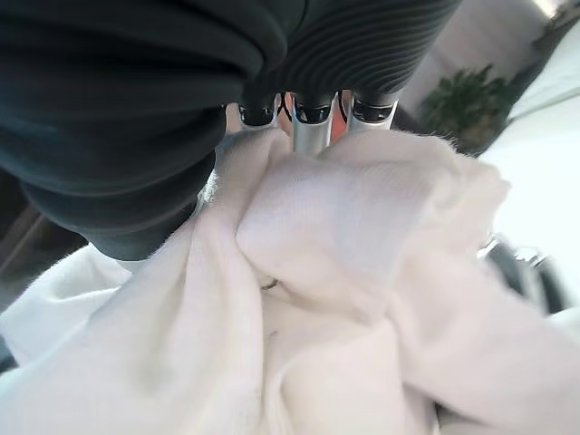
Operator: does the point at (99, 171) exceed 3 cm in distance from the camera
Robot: Yes
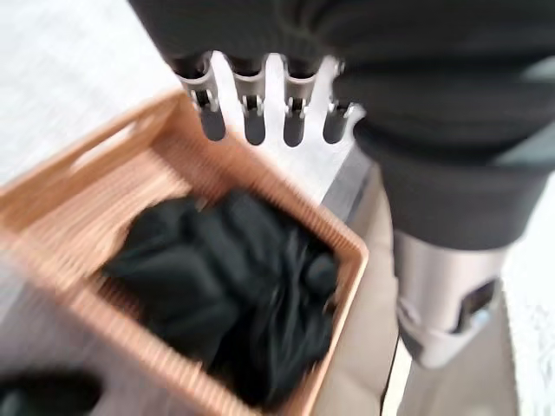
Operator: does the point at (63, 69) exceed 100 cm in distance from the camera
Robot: No
